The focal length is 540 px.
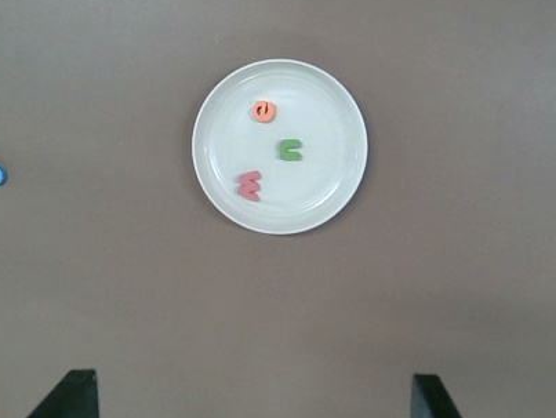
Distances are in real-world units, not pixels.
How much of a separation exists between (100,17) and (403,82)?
1.173 feet

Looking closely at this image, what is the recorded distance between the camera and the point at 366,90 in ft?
2.013

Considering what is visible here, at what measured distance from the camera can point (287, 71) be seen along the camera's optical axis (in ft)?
1.960

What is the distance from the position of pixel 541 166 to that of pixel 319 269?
0.292 m

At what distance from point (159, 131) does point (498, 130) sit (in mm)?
399

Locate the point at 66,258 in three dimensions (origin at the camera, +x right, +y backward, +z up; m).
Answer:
(-0.259, -0.665, -0.061)

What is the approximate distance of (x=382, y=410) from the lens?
0.685 m

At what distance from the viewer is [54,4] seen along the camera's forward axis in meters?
0.609

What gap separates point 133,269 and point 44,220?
0.401ft

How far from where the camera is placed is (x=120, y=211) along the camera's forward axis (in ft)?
2.135

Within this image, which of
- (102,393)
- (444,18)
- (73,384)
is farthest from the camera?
(102,393)

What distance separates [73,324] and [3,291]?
0.096 m

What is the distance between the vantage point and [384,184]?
632 millimetres

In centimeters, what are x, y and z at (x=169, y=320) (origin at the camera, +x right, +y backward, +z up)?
(-13.5, -67.5, -13.9)

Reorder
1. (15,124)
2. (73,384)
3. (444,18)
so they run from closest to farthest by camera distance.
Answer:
(73,384)
(444,18)
(15,124)

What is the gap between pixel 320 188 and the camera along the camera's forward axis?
628 millimetres

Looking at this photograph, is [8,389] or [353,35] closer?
[353,35]

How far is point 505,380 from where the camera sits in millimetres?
671

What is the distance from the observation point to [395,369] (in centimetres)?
67.4

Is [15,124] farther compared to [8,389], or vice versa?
[8,389]

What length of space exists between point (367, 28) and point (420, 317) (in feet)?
1.163

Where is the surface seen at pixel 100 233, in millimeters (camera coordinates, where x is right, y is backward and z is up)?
(-216, -657, -30)

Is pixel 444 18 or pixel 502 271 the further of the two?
pixel 502 271
